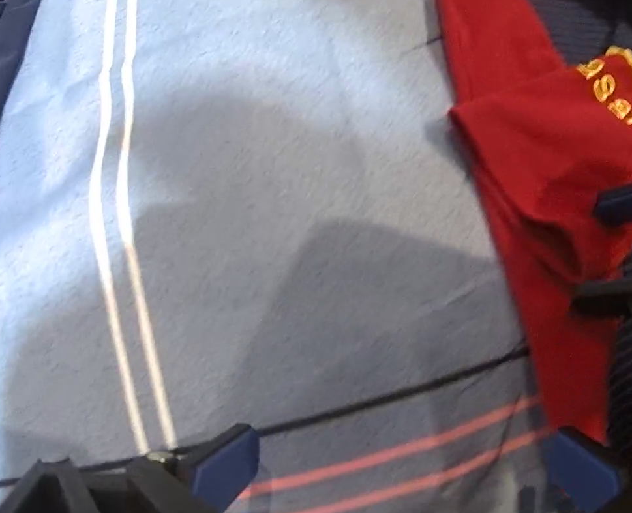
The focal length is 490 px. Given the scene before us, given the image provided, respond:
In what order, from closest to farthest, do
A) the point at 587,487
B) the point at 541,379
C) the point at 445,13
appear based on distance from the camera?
1. the point at 587,487
2. the point at 541,379
3. the point at 445,13

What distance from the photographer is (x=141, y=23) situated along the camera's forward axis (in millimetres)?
238

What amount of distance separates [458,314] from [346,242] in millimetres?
55

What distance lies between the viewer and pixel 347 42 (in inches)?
8.92

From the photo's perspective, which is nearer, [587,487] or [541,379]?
[587,487]

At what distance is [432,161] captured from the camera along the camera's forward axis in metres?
0.210

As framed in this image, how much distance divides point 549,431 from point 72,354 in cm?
21.2

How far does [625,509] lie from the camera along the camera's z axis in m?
0.062

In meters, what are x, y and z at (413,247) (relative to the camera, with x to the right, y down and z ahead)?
(0.040, -0.004, 0.201)

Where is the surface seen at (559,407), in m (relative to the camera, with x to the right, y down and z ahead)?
(0.098, 0.060, 0.173)

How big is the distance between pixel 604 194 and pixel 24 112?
29.7 cm

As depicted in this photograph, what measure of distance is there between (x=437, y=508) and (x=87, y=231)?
0.197 meters

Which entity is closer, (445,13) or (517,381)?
(517,381)

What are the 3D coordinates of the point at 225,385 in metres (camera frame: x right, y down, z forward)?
(-0.038, 0.051, 0.191)

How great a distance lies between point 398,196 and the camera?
207 mm

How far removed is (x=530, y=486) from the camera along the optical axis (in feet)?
0.569

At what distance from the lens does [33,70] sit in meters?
0.238

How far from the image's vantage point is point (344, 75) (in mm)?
222

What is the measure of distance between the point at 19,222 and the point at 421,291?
199 millimetres

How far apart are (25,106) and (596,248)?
302 mm

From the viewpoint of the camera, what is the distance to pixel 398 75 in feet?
0.726

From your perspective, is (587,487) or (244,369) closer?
(587,487)

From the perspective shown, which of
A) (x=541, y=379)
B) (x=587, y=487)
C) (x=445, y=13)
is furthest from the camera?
(x=445, y=13)
